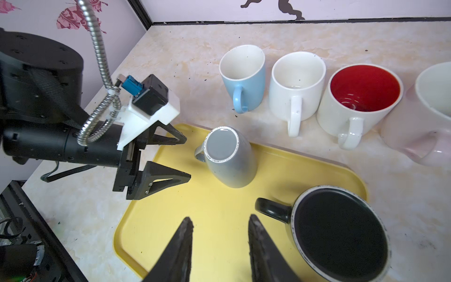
1. To push the white mug @ (298,73) off the nearer of the photo's left and right edges, which side of it do I poke, left or right?
Left.
2. Suppose the white mug @ (298,73) gets flicked horizontally so it leaves the picture as soon as possible. Does it go right or left?
Right.
3. With a gradient filter shading the upper part of the frame, which of the matte black end mug @ (339,231) or the blue mug @ (242,64) receives heavier shading?
The blue mug.
4. To shift the view from the matte black end mug @ (339,231) toward the blue mug @ (242,64), should the camera pan right or left?
Left.
5. For which would a laser rangefinder at the camera measure a longer light flight time: the blue mug @ (242,64) or the grey mug @ (226,152)?
The blue mug.
6. If the blue mug @ (242,64) were perfectly sharp in this shot, would any blur on the matte black end mug @ (339,231) come from it being in front of the focus or behind the focus?
In front of the focus.
